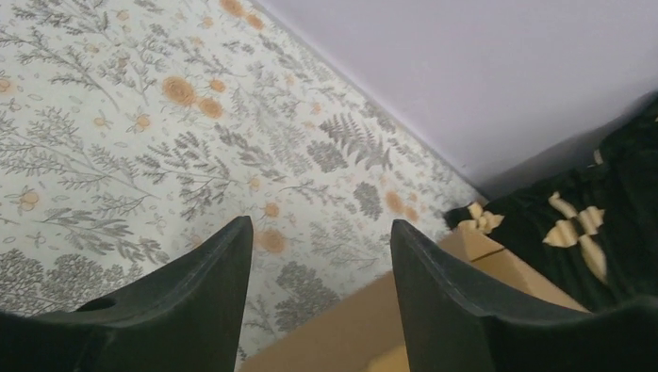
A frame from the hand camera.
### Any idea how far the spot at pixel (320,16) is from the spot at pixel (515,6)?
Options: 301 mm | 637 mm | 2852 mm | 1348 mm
301 mm

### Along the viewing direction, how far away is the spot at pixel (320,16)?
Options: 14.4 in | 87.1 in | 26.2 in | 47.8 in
26.2 in

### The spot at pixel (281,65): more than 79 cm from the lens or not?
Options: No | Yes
No

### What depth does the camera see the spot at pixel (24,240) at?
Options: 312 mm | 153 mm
312 mm

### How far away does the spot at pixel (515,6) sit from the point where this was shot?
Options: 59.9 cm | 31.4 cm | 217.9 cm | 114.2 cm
59.9 cm

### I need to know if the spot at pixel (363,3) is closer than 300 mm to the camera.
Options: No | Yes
No

